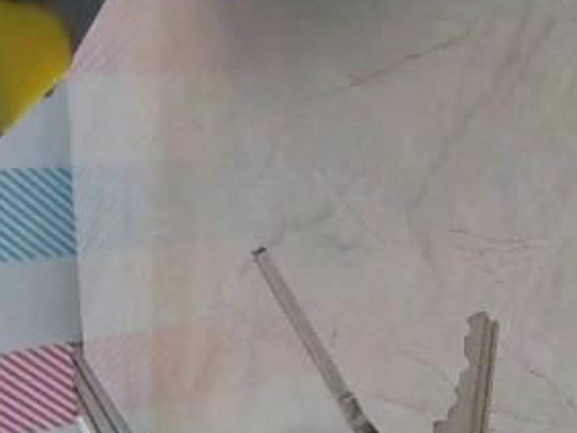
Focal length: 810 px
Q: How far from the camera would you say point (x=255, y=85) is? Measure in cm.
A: 32.9
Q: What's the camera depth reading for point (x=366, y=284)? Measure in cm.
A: 25.7
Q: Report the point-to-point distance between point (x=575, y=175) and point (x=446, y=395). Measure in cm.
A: 8.1
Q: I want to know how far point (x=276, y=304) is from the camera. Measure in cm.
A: 32.8
